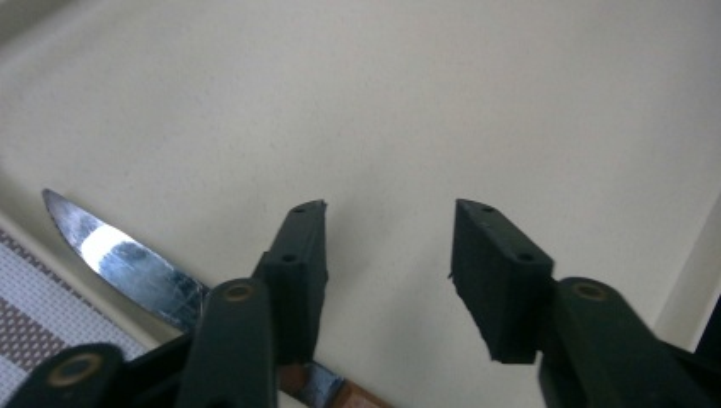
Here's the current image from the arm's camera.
How big is the depth gap between the point at (274,94) and the point at (121,254), in cm? -> 2.6 cm.
the depth at the point at (531,201), in cm? -> 16.3 cm.
Between the point at (526,249) and the point at (230,249), what's closest to the camera? -> The point at (526,249).
